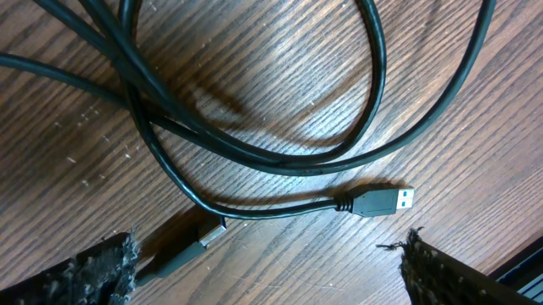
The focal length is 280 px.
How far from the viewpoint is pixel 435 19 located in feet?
0.39

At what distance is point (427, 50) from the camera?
12.5cm

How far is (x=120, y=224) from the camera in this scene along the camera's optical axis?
0.12 metres

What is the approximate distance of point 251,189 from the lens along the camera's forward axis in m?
0.13

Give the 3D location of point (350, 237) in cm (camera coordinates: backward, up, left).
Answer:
(-16.8, -5.2, -4.8)

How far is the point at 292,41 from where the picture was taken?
0.353 ft

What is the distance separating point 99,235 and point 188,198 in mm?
43

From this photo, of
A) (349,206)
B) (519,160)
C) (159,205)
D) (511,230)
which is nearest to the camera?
(159,205)

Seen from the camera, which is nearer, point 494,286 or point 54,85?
point 494,286

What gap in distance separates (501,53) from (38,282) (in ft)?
0.65

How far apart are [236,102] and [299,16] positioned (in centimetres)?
4.1

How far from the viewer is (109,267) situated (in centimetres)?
8.1

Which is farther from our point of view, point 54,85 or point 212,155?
point 212,155

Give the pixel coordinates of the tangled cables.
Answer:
(372,93)

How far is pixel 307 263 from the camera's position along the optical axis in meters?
0.17

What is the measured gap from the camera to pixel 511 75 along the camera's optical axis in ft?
0.47

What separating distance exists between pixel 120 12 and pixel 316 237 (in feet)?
0.46

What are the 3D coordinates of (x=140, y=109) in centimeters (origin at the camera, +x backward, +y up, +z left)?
(-10.0, 1.6, 4.8)

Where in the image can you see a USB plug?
(383, 201)
